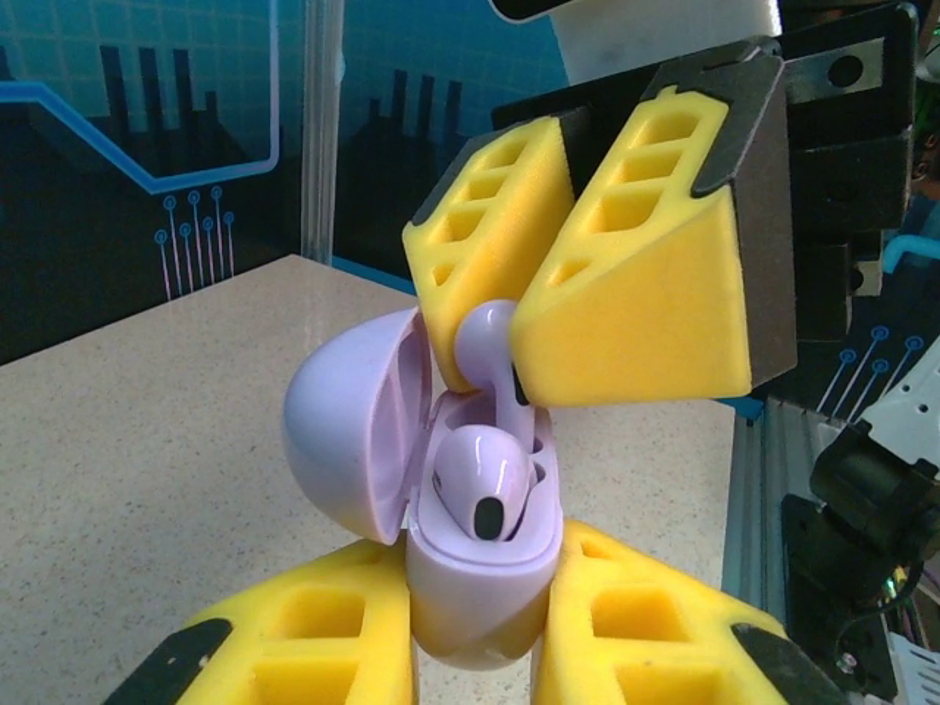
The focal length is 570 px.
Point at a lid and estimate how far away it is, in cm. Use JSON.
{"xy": [357, 403], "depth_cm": 6.7}
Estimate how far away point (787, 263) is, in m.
0.10
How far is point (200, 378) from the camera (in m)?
0.61
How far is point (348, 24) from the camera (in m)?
0.81
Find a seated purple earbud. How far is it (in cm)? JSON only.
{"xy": [485, 473], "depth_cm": 6.8}
